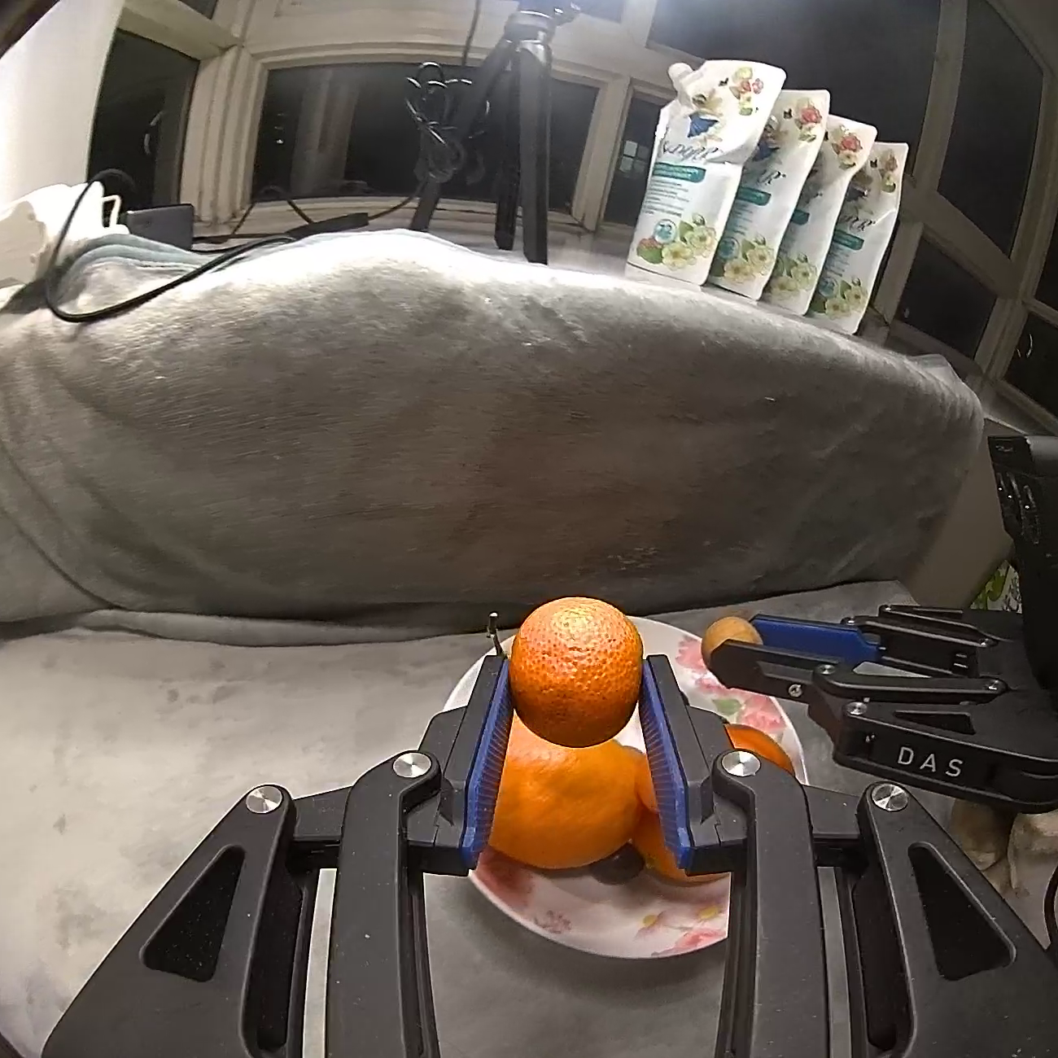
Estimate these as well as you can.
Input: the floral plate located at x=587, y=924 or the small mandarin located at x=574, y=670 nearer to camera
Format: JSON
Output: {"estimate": "small mandarin"}
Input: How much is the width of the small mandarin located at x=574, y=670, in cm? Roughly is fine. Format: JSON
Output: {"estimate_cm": 3}
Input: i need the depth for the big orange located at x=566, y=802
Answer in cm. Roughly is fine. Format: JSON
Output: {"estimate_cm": 15}
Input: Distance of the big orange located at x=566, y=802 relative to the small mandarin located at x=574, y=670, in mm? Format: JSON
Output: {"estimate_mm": 71}
